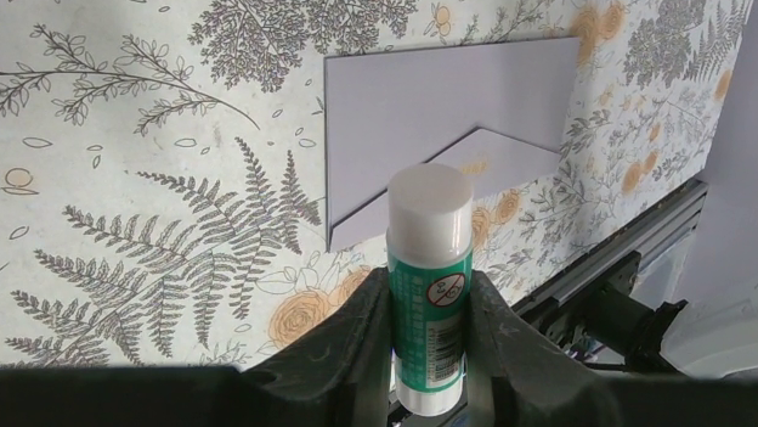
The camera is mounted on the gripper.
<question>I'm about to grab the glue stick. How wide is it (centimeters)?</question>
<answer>1.8 cm</answer>
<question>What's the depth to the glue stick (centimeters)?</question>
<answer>11.0 cm</answer>
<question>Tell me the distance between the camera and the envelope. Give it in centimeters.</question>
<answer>32.9 cm</answer>
